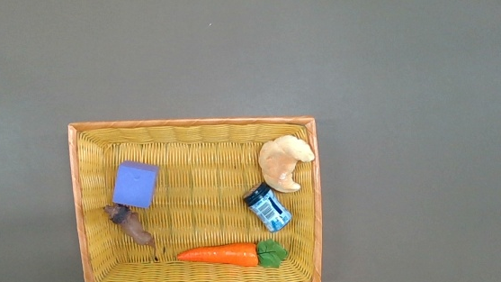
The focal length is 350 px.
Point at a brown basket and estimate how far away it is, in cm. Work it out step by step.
Position in the image: (206, 158)
Opposite edges: (76, 210), (320, 203)
Apparent size = sqrt((320 - 76)**2 + (210 - 203)**2) = 244 px
Real size ~ 39.7 cm
Distance = focal length * real size / apparent size = 350 * 39.7 / 244 = 56.9 cm
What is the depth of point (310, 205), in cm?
58.0
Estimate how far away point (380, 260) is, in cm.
63.4
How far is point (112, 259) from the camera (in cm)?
62.5
